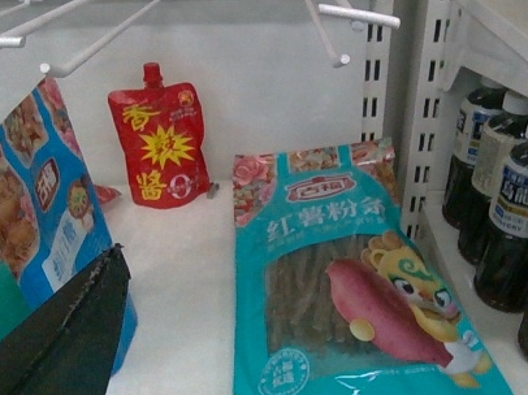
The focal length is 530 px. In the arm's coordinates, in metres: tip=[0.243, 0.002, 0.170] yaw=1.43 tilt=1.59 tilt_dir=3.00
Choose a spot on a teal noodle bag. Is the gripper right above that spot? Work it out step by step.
Teal noodle bag: at (362, 354)
Going straight down, the gripper lands: below the picture
Error right in the picture ≈ 0.041 m
Error up in the picture ≈ 0.190 m
Picture right, in the arm's axes = (cos(yaw), sin(yaw)) = (cos(1.43), sin(1.43)) = (0.140, 0.990)
Picture up, in the arm's axes = (-sin(yaw), cos(yaw)) = (-0.990, 0.140)
Move = error right × picture right + error up × picture up = 0.041 × (0.140, 0.990) + 0.190 × (-0.990, 0.140) = (-0.182, 0.067) m
Target = tip + move = (0.243, 0.002) + (-0.182, 0.067) = (0.061, 0.069) m
Length of the move = √((-0.182)² + 0.067²) = 0.194 m
Lined up (within 0.02 m)? 0.194 ≥ 0.02, so no
